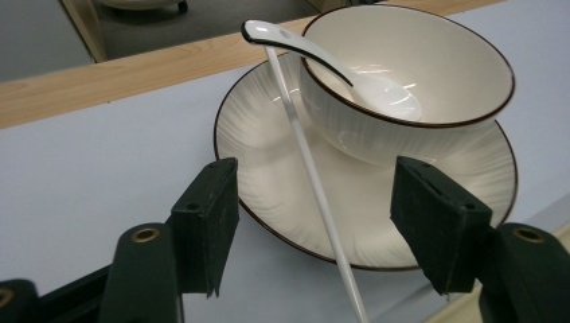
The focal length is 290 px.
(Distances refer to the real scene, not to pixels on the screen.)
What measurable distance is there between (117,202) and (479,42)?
0.241 meters

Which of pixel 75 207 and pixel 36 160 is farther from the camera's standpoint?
pixel 36 160

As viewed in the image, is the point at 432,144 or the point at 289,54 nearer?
the point at 432,144

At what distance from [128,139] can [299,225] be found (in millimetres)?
142

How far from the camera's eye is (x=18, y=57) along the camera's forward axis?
39.87 inches

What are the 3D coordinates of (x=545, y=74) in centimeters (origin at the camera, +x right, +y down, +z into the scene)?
(24.7, -8.3, 27.5)

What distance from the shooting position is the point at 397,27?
19.5 cm

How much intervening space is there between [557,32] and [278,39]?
37.0cm

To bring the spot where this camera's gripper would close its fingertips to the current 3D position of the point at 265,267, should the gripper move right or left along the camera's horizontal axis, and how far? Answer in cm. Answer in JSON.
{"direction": "left", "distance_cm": 2.0}

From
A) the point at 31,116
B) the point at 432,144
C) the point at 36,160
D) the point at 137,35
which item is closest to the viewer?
the point at 432,144

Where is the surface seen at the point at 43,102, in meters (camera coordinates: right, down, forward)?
(-0.218, -0.053, 0.261)

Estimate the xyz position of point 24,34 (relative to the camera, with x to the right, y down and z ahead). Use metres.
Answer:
(-0.876, -0.428, 0.976)

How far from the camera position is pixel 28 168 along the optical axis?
7.59 inches

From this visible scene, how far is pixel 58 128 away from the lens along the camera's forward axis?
215mm

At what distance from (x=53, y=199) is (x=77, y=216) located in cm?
2.2

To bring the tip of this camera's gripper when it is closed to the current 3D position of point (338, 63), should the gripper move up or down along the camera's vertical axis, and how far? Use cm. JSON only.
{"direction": "up", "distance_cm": 6.3}

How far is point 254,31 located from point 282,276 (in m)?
0.125

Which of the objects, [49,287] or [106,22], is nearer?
[49,287]

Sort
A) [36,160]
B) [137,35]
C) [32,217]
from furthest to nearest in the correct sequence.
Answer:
[137,35] → [36,160] → [32,217]

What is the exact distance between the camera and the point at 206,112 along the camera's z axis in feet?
0.755

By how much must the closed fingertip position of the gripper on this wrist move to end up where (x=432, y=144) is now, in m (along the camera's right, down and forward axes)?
(0.059, -0.015, 0.022)

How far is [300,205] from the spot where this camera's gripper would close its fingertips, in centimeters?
6.1

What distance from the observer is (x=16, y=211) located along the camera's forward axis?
0.570ft

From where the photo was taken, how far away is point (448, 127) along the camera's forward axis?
127mm

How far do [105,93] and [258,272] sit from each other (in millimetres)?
230

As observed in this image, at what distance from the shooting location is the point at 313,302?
0.487ft

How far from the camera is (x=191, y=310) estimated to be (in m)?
0.145
